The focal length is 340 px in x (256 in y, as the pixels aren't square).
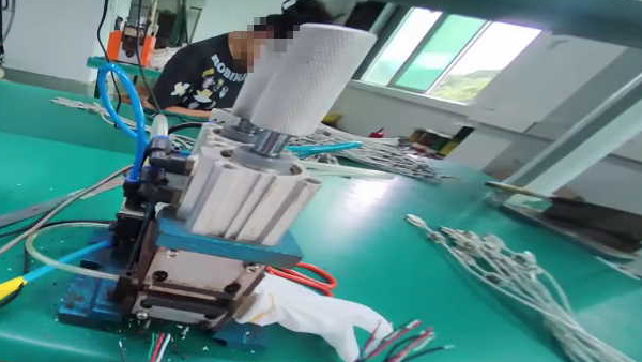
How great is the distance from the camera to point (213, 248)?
0.587ft

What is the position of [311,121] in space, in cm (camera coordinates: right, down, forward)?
(-0.5, -3.5, 17.9)

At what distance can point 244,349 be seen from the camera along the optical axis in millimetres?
274

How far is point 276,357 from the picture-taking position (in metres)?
0.284

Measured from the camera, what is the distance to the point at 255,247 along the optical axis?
0.615 ft

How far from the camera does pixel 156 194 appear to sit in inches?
7.00

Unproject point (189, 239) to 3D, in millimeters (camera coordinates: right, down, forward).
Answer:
(-60, 38, 171)

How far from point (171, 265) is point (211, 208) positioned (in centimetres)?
6.7

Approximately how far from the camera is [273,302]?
0.810 ft

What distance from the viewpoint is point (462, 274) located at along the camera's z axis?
2.069 feet

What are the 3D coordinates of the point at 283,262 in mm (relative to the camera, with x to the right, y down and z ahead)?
(-16, 57, 195)

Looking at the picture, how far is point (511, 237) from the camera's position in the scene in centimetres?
113.1

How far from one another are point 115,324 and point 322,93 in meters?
0.252

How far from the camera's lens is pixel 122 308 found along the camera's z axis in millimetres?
213
